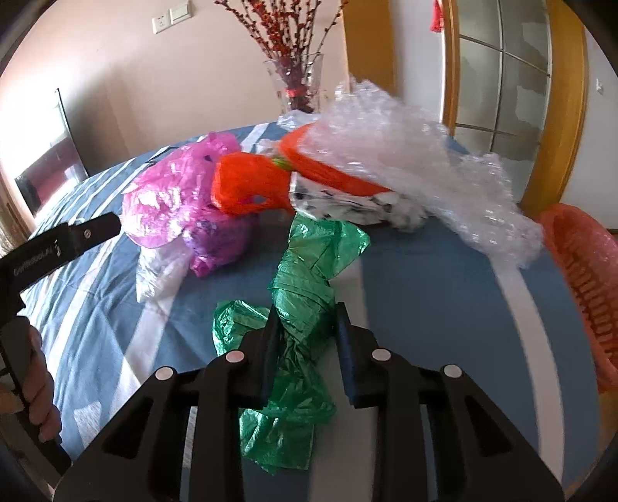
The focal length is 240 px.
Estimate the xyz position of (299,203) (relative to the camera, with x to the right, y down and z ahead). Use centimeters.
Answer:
(-0.5, -2.7, 13.4)

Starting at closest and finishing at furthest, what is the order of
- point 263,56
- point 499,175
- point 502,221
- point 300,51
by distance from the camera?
point 502,221
point 499,175
point 300,51
point 263,56

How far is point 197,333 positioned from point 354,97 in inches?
7.77

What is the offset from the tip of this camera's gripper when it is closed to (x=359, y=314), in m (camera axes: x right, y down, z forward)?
(0.028, 0.000, 0.002)

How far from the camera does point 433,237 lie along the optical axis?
0.544ft

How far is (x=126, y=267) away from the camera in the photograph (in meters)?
0.18

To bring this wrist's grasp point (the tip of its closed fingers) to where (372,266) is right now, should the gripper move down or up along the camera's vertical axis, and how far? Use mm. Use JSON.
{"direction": "up", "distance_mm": 27}

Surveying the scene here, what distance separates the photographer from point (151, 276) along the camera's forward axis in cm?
16.1

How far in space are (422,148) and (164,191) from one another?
20.7cm

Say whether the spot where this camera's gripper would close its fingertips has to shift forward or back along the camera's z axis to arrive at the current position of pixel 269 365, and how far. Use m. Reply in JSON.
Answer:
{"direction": "back", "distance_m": 0.051}

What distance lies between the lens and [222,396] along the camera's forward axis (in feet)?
0.18

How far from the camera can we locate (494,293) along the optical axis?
0.12 metres

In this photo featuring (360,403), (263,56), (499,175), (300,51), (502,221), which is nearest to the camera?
(360,403)

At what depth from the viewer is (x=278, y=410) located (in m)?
0.08

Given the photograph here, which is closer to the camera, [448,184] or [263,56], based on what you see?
[448,184]

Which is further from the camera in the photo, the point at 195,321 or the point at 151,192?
the point at 151,192

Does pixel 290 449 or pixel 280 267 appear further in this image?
pixel 280 267

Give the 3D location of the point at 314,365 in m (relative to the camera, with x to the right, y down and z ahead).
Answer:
(0.003, 0.053, 0.102)

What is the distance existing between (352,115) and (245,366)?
163mm

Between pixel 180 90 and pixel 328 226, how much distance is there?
3.114ft

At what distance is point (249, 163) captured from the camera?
0.14 meters

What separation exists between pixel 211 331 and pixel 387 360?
0.344 feet

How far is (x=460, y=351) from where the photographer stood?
10.4 centimetres

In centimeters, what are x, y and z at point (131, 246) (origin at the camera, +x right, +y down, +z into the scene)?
(-18.7, -0.6, 20.2)

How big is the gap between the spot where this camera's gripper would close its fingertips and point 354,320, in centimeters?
2.5

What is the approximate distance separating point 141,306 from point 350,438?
0.548 ft

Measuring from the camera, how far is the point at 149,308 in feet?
0.48
